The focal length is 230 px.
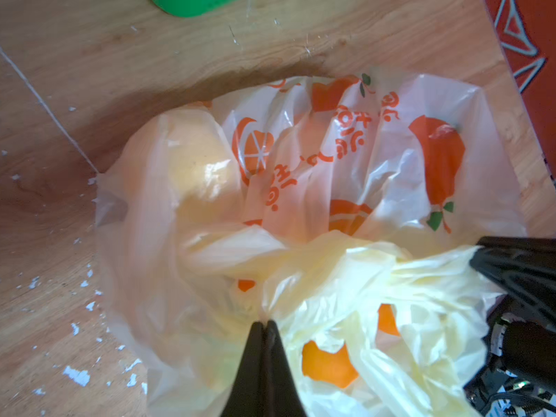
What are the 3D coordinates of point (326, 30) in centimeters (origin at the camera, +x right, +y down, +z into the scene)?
(5.3, -18.6, 26.0)

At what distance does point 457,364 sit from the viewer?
0.14 m

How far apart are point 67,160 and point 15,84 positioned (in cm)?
6.2

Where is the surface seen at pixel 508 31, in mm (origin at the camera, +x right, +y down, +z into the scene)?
(391, -282, 415)

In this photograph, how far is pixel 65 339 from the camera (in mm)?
172

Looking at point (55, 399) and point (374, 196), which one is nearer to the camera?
point (374, 196)

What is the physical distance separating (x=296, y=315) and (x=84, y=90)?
22.6 centimetres

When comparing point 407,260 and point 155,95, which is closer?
point 407,260

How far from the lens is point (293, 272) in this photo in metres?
0.10

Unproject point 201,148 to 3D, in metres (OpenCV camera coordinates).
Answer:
(-0.046, -0.034, 0.137)

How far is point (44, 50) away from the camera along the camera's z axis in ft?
0.55

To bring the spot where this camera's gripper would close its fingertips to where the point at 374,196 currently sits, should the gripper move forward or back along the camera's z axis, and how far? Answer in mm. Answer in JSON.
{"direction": "forward", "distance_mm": 47}

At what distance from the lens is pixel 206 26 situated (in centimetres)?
21.3

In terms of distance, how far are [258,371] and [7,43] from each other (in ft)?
0.90

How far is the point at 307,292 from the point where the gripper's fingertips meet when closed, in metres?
0.03

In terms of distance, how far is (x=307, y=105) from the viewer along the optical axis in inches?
7.04

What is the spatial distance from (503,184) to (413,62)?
223 millimetres

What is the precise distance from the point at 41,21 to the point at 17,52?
0.100 ft

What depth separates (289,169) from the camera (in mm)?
152

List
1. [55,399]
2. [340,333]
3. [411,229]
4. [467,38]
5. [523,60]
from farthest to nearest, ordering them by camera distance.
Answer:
[523,60]
[467,38]
[55,399]
[411,229]
[340,333]

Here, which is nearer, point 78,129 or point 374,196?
point 374,196

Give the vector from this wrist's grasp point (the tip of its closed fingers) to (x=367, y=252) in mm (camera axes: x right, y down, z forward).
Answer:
(46, -30, 10)

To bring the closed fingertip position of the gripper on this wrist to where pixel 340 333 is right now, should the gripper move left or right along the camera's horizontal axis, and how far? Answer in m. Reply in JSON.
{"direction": "right", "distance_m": 0.036}

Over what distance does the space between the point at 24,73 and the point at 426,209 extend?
0.987 ft

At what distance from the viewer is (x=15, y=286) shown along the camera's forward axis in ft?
0.53

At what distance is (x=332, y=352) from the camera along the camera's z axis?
119 mm

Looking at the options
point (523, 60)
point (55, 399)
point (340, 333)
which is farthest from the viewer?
point (523, 60)
